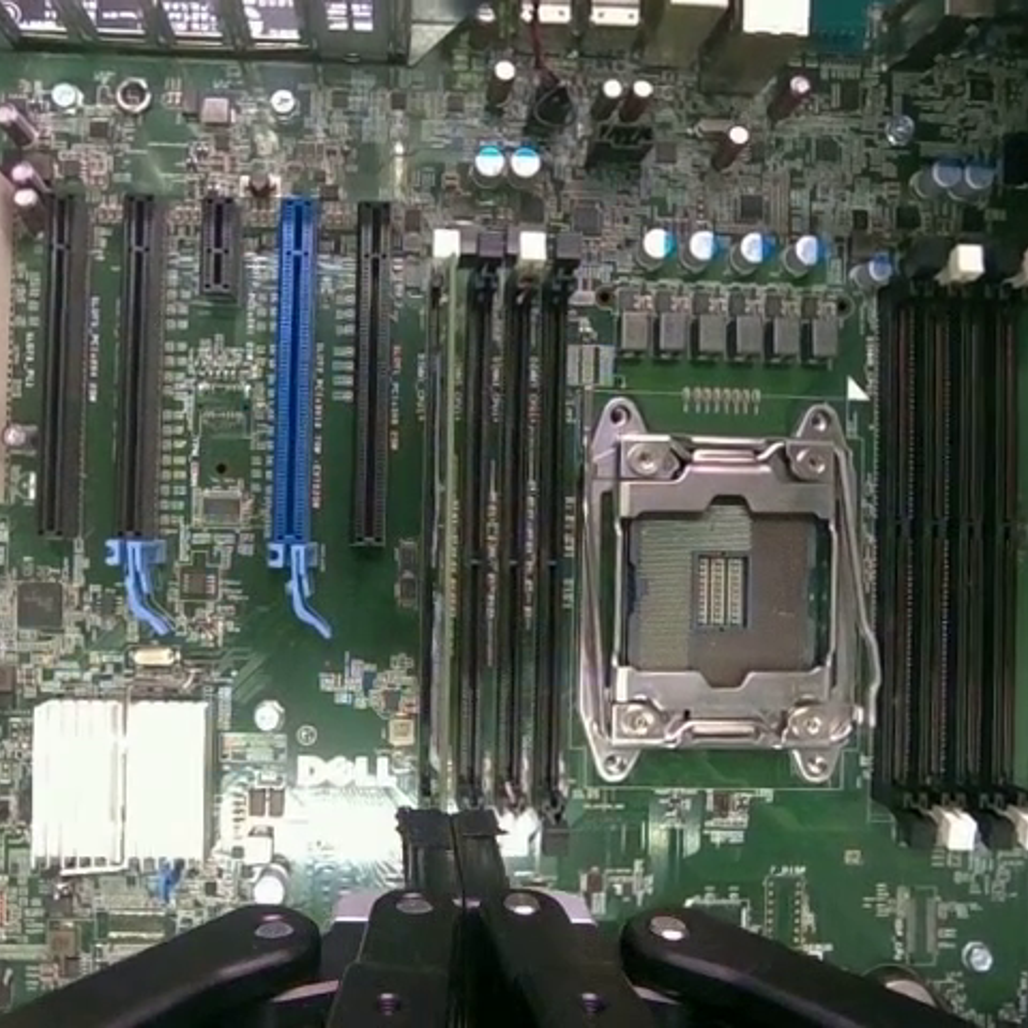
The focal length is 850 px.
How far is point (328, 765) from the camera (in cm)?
22.6
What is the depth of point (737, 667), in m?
0.227
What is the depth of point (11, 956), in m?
0.223
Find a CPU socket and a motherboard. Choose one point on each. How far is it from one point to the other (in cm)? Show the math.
CPU socket: pixel (722, 609), depth ≈ 22.8 cm
Motherboard: pixel (519, 422), depth ≈ 22.8 cm
Offset across the image ≈ 7.5 cm
Depth offset = 22.8 - 22.8 = 0.0 cm
Total distance = √(offset across the image² + depth offset²) = √(7.5² + 0.0²) = 7.5 cm
